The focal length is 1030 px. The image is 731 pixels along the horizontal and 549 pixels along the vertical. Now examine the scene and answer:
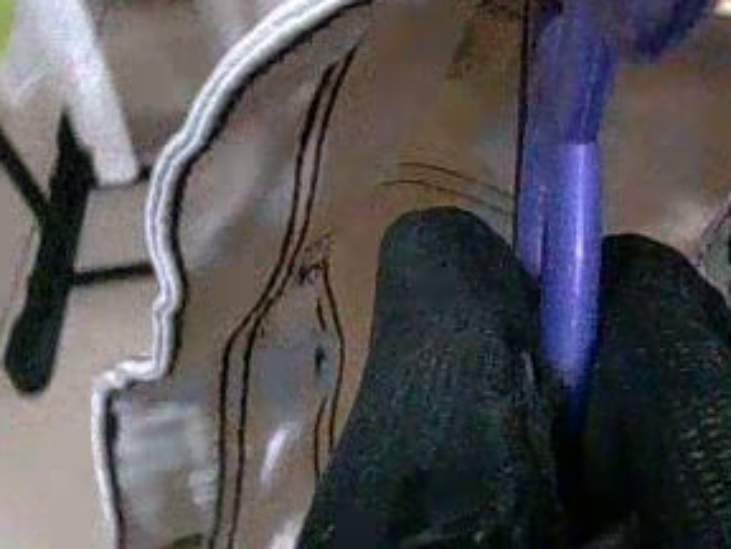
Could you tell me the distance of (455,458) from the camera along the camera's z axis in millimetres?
61

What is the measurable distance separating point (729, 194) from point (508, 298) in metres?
0.038

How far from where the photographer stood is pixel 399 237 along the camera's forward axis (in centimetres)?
8.6

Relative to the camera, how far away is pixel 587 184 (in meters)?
0.078

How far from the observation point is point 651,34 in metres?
0.069

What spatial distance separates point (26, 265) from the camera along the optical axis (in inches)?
41.18

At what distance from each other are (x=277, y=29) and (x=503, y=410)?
0.060 m

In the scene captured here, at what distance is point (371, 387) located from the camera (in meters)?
0.070

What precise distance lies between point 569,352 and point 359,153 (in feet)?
0.169

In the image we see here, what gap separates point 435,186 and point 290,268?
2.1 cm

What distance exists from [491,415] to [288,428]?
0.082 meters

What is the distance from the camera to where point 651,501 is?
0.062 meters

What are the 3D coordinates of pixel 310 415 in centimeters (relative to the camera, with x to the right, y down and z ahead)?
(-0.7, 1.9, 14.4)

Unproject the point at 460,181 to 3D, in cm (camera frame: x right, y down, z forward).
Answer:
(1.2, -1.1, 12.2)

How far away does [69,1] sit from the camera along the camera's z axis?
75.6 cm

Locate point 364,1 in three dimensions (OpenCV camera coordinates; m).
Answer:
(0.000, -0.028, 0.104)

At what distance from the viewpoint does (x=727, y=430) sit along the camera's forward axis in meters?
0.062
